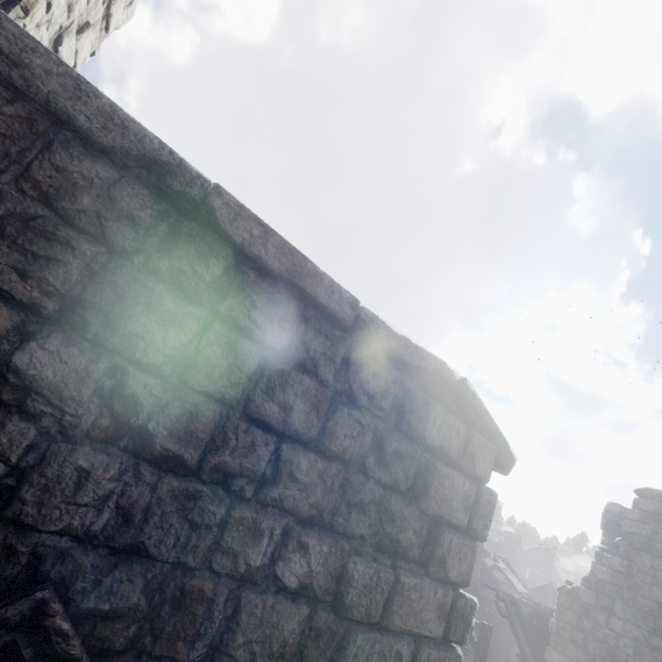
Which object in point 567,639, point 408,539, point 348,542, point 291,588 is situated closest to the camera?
point 291,588

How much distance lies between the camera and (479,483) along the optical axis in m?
3.37

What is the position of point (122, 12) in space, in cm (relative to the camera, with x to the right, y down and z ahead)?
(-343, -524, 634)

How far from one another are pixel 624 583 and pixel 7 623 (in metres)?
15.9

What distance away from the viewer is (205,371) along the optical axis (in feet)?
6.78

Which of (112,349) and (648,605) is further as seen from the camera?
(648,605)

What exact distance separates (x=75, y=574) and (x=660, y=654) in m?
15.5

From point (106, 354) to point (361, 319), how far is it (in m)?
1.59

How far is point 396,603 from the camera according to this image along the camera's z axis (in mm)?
2610

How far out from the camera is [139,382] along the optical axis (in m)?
1.87

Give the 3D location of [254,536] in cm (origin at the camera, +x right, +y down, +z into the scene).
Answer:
(-45, 120, 213)

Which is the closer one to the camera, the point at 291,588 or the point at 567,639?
the point at 291,588

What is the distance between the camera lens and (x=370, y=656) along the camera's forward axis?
2438 mm

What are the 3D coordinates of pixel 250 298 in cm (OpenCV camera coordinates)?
(-49, -19, 227)

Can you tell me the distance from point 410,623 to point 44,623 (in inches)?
91.5

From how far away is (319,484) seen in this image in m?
2.41

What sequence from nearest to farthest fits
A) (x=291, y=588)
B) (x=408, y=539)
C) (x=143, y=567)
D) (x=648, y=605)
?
(x=143, y=567)
(x=291, y=588)
(x=408, y=539)
(x=648, y=605)

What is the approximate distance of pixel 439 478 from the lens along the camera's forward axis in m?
2.99

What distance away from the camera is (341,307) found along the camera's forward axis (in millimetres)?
2605

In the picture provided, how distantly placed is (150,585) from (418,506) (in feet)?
6.34

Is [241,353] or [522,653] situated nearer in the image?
[241,353]

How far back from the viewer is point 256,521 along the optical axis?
7.03ft

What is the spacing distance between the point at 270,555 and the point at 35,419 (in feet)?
4.72
